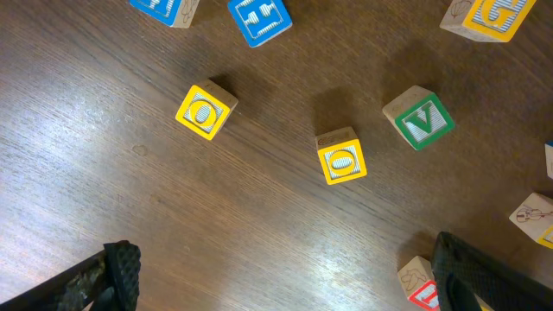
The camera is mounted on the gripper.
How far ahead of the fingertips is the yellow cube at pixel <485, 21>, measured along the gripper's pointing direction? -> 0.108 metres
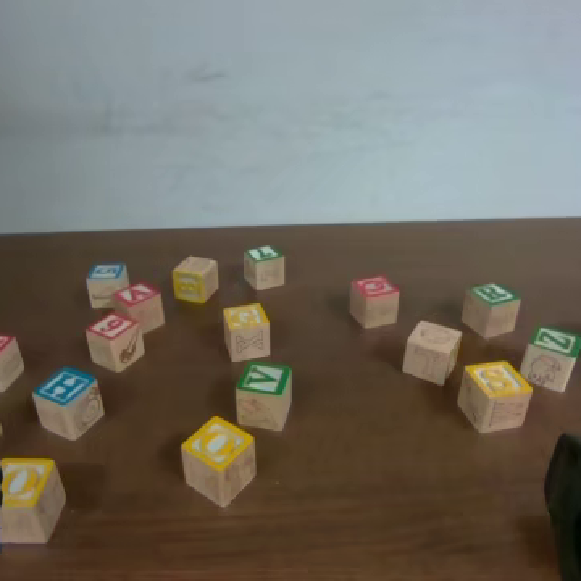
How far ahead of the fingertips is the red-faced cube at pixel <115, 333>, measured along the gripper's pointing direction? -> 0.270 metres
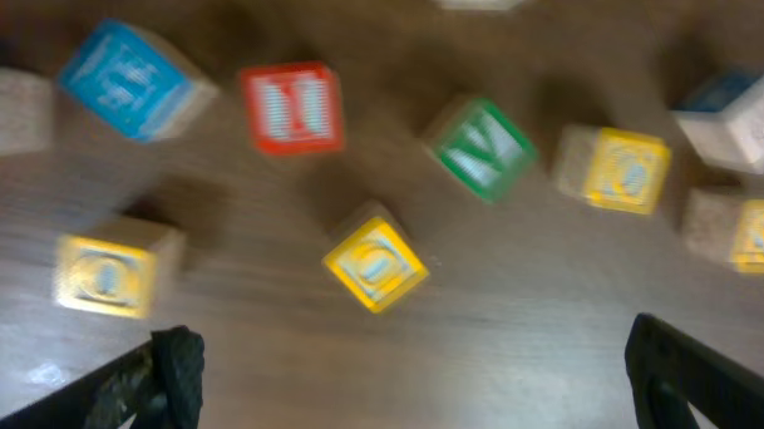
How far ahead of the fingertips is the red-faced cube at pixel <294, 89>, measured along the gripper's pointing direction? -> 0.082 metres
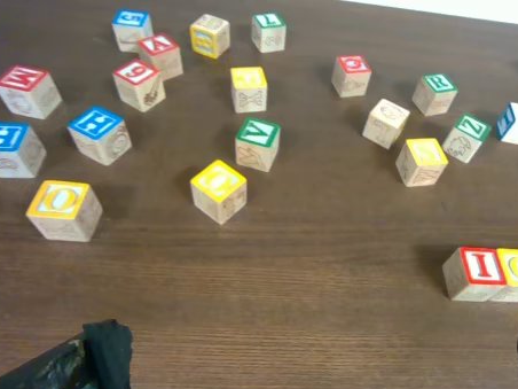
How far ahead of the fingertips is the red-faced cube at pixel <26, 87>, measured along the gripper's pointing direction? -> 0.250 metres
